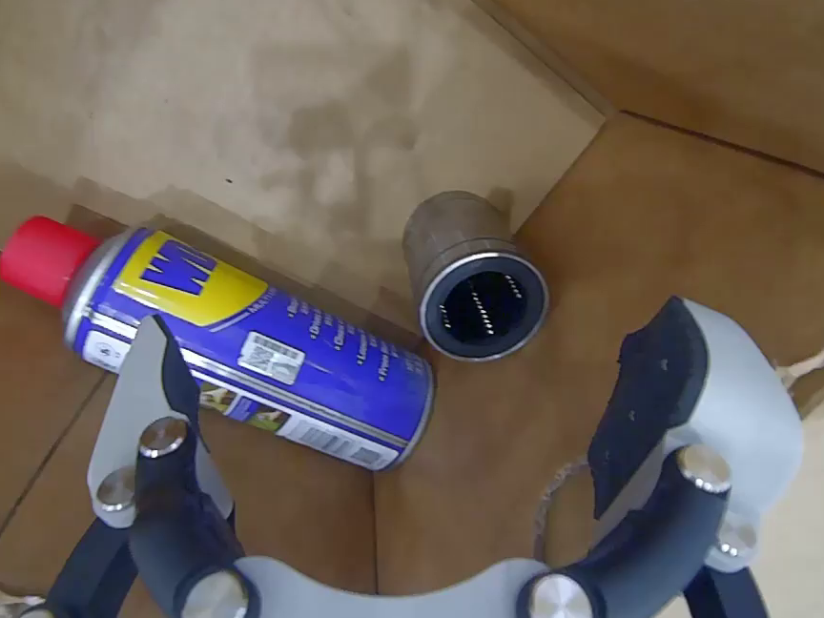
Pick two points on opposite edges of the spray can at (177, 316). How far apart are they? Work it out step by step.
Physical size ≈ 19.9 cm
Opposite edges: (5, 249), (428, 415)
Apparent size = √((428 - 5)² + (415 - 249)²) = 454 px
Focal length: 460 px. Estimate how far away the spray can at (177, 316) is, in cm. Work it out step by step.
Distance = focal length · physical size / apparent size = 460 · 19.9 / 454 = 20.2 cm
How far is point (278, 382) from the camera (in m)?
0.202
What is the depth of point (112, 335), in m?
0.182
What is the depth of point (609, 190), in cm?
19.4
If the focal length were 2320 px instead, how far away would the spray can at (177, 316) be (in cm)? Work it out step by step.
Distance = focal length · physical size / apparent size = 2320 · 19.9 / 454 = 101.7 cm
